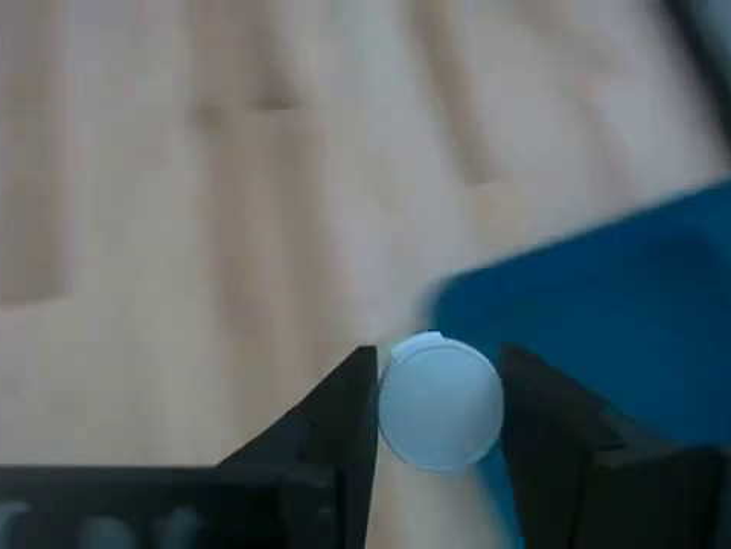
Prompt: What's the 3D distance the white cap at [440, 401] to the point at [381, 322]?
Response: 22.5 centimetres

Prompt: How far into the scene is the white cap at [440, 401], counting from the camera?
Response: 9.2 centimetres

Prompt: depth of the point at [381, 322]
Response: 31.7 centimetres

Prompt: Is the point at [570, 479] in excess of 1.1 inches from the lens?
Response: yes

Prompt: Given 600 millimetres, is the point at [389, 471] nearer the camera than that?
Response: yes

